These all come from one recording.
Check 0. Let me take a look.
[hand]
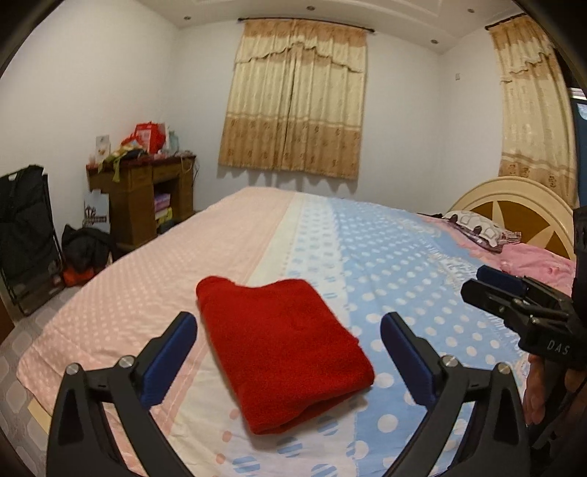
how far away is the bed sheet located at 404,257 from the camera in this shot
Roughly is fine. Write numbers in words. sixty-eight centimetres
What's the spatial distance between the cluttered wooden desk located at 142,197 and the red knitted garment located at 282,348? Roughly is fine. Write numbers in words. one hundred seventy-seven centimetres
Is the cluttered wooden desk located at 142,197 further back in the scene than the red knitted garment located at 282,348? yes
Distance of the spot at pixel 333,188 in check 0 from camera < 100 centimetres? no
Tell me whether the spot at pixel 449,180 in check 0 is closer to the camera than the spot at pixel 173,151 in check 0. yes
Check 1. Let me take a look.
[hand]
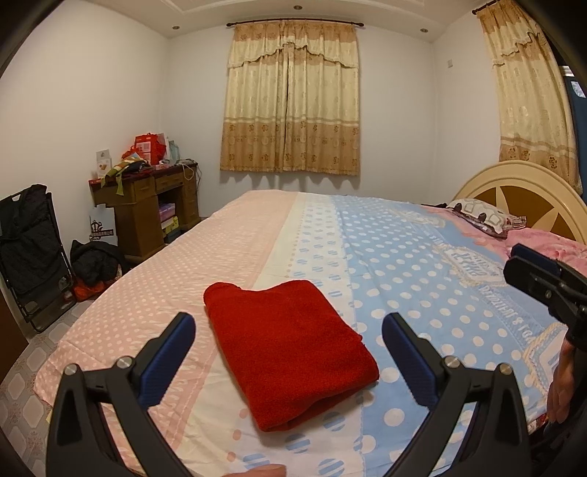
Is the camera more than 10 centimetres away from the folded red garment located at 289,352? yes
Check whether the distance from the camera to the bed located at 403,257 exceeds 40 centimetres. yes
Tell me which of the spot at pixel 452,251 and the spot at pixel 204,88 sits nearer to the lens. the spot at pixel 452,251
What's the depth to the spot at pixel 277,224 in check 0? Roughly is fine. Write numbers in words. eighty-three centimetres
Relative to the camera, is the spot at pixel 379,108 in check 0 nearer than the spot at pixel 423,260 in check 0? no
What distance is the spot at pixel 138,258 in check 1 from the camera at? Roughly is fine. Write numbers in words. one hundred fifty-four centimetres
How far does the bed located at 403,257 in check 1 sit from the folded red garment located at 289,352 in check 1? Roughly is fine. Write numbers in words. fifty-four centimetres
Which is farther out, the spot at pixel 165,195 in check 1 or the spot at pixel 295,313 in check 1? the spot at pixel 165,195 in check 1
